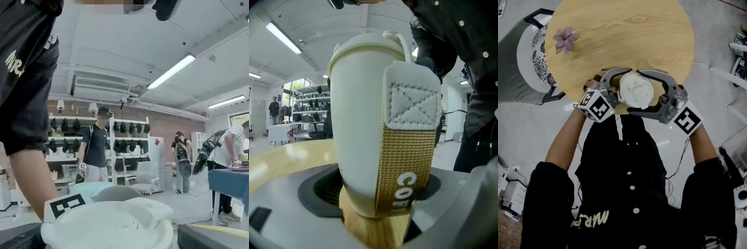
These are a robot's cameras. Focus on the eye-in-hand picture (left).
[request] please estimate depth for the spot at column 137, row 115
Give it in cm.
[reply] That's 417.9 cm.
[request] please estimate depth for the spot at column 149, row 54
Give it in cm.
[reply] That's 257.0 cm.
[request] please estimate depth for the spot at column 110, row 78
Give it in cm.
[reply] That's 309.5 cm.
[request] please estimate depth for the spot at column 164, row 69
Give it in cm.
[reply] That's 303.0 cm.
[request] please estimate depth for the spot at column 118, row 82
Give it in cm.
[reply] That's 319.1 cm.
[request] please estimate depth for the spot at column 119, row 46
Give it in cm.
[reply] That's 234.6 cm.
